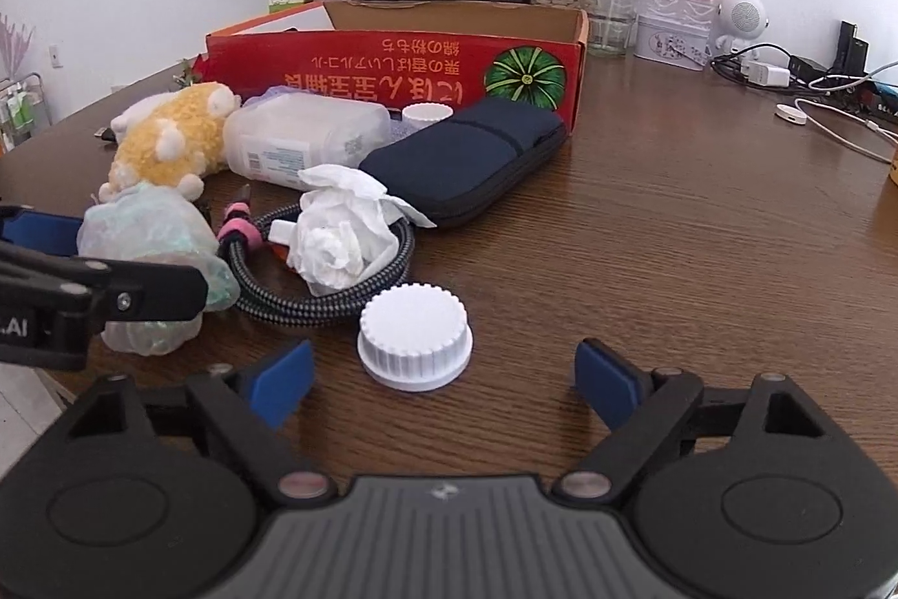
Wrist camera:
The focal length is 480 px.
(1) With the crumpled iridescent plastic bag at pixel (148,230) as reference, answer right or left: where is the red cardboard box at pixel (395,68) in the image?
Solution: Right
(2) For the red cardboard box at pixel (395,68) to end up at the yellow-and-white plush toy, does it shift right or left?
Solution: Left
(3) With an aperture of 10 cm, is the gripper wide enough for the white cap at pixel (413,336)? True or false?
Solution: True
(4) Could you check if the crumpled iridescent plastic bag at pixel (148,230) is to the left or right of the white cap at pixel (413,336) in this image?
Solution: Left
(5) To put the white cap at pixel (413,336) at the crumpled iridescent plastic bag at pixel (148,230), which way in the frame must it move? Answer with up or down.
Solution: Up
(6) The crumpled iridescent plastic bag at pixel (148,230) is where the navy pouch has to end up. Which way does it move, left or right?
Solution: Left
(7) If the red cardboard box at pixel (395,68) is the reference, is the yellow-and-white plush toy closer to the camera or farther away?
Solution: Closer
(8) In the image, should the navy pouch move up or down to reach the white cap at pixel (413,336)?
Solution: Down
